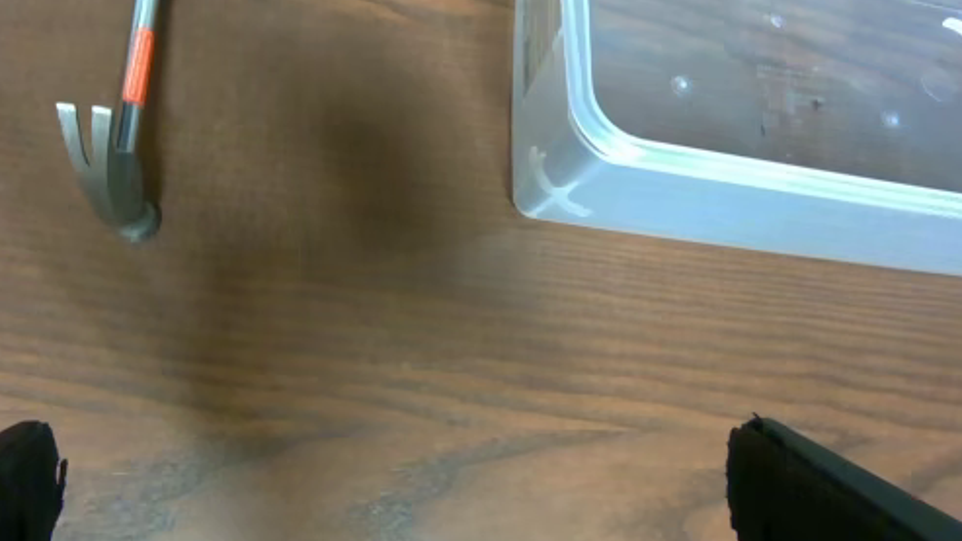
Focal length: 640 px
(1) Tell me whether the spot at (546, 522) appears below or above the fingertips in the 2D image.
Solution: below
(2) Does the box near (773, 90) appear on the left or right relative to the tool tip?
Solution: right
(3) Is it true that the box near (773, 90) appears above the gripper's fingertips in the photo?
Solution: yes
